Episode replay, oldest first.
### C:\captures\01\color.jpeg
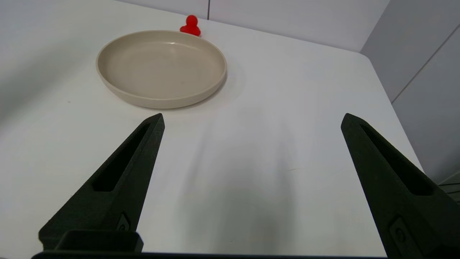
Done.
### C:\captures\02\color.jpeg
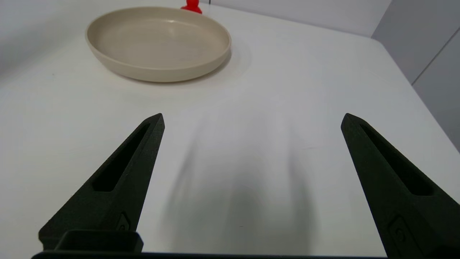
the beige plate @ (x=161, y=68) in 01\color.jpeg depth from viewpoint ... 16.4 in
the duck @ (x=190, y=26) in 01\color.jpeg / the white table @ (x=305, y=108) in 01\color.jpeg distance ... 11.9 in
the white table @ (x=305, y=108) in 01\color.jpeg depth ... 15.9 in
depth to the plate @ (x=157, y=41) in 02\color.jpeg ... 15.2 in
